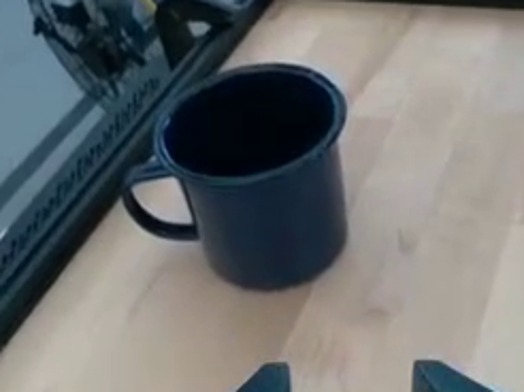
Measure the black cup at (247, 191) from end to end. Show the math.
Real size ≈ 11.6 cm
Edges: (207, 255), (320, 75)
Size in the image = √((320 - 207)² + (255 - 75)²) = 213 px
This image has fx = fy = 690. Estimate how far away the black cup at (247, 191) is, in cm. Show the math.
Distance from the camera = focal length × real size / size in the image = 690 × 11.6 / 213 = 37.6 cm
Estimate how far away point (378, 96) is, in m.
0.499
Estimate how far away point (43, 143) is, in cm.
216.7
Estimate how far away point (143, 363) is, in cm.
37.6
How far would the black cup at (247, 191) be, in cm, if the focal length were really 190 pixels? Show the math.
Distance from the camera = focal length × real size / size in the image = 190 × 11.6 / 213 = 10.3 cm
